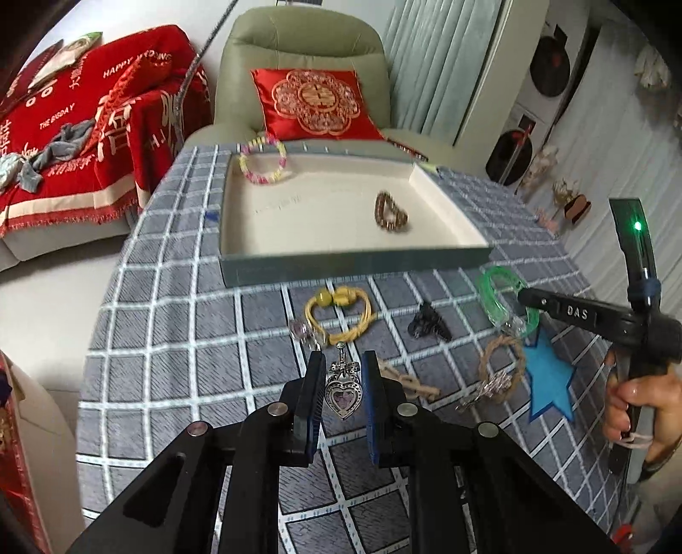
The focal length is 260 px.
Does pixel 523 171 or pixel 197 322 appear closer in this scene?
pixel 197 322

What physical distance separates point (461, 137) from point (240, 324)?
1.226 meters

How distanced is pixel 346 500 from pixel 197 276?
0.208 m

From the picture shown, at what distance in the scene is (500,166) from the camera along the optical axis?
4.391 ft

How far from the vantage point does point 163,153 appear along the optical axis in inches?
22.00

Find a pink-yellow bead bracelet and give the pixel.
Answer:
(262, 161)

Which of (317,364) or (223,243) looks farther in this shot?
(223,243)

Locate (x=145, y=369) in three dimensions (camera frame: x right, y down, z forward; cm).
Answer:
(-14.4, 5.6, 14.5)

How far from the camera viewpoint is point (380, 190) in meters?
0.357

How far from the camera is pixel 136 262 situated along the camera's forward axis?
194 millimetres

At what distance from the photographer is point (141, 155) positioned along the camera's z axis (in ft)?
1.669

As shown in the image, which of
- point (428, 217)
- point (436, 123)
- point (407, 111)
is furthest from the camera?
point (407, 111)

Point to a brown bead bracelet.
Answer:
(390, 212)

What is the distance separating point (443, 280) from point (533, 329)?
10.9 centimetres

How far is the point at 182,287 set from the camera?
0.194 m

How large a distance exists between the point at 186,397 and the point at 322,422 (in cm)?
9.3

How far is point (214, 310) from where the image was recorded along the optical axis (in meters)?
0.188

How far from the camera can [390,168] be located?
1.266 feet

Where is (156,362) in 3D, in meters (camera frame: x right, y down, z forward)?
(-0.136, 0.052, 0.150)
